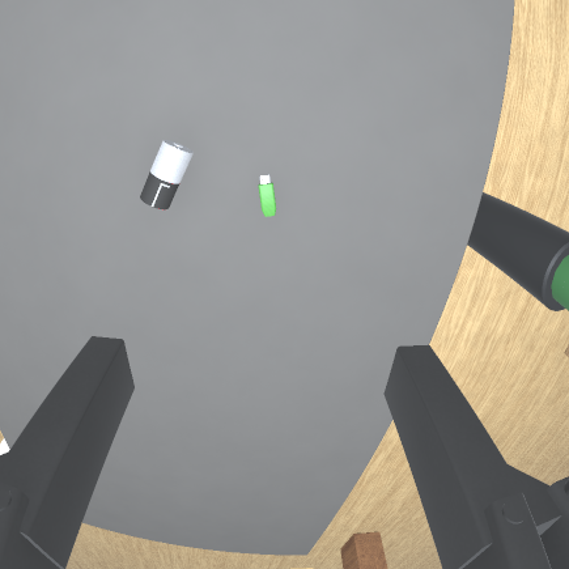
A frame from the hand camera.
What move in the plane at right angles to the fingers makes the tool tip face the battery @ x=165, y=174 head-on in mm? Answer: Left: 75 mm / up: 18 mm
Point x=311, y=143, left of the hand or right of it? Answer: Right
The gripper tips — how far from the plug @ x=267, y=195 in mm? Answer: 214 mm
Could you say whether point x=326, y=417 or point x=321, y=332 is closer to the end effector tips? Answer: Point x=321, y=332
